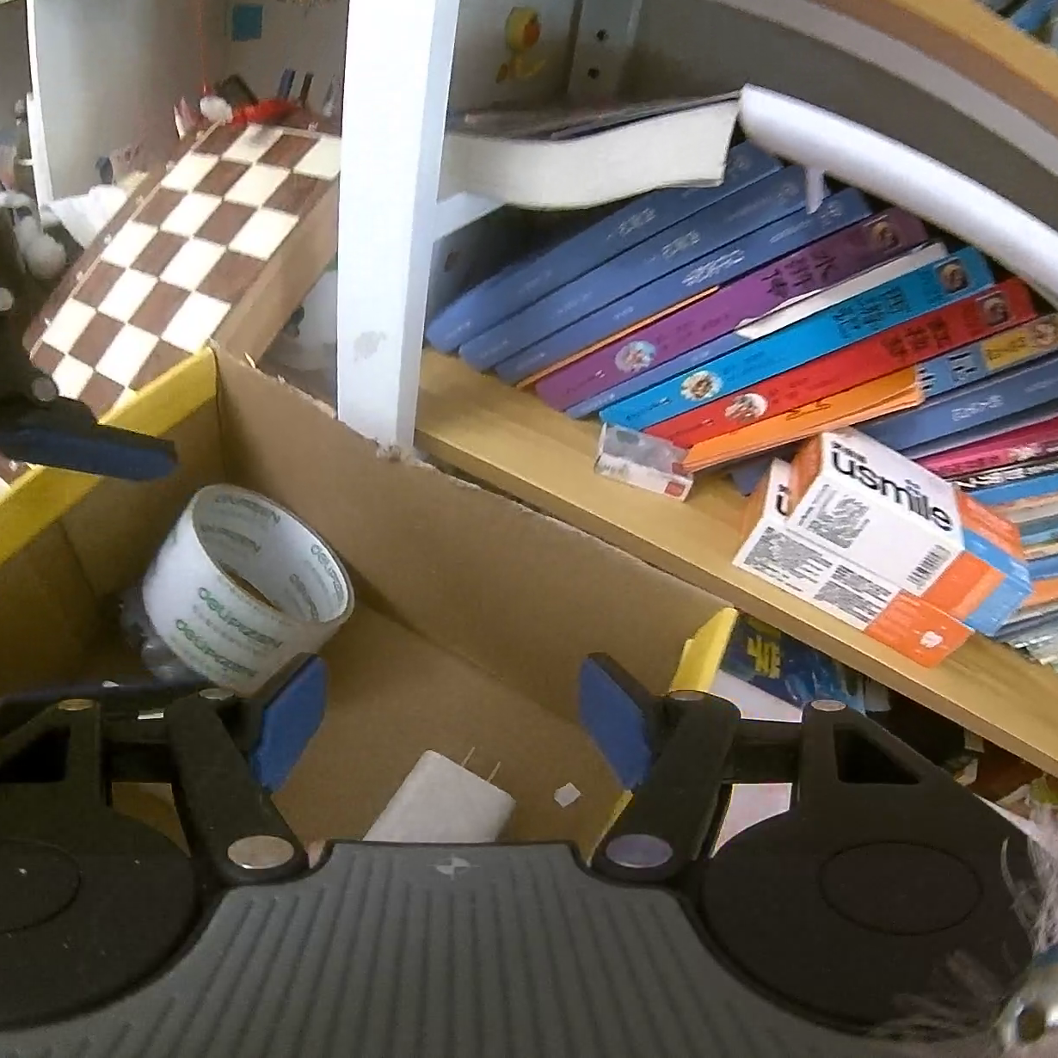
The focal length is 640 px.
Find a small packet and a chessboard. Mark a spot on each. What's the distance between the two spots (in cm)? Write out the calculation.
Small packet: pixel (642, 461), depth ≈ 33.7 cm
Chessboard: pixel (186, 257), depth ≈ 31.7 cm
Difference in the image plane ≈ 27.6 cm
Depth difference = 33.7 - 31.7 = 2.0 cm
Total distance = √(difference in the image plane² + depth difference²) = √(27.6² + 2.0²) = 27.7 cm
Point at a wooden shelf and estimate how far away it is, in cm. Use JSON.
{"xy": [642, 525], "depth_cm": 32.7}
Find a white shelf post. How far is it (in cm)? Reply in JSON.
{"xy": [384, 197], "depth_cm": 24.8}
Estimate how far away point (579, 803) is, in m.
0.262
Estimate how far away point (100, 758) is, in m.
0.075
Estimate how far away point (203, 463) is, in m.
0.289
